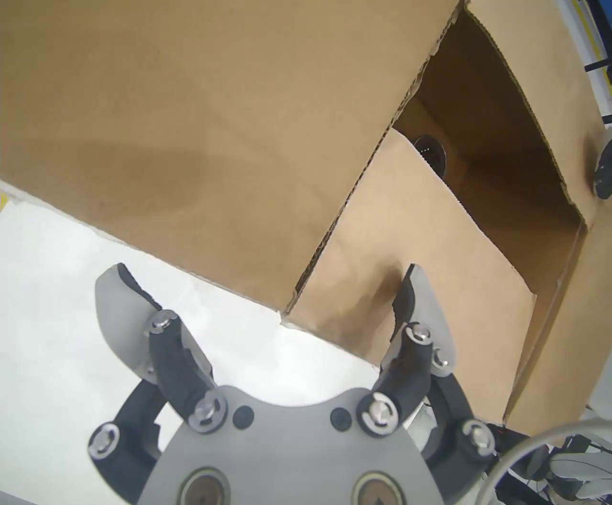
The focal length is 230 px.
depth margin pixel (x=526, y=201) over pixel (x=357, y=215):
5 in.
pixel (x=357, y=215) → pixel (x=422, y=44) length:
3 in.
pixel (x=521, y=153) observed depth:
10 in.
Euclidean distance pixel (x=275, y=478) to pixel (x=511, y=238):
12 in.
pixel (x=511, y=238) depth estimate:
9 in.
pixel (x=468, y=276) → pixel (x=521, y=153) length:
10 in.
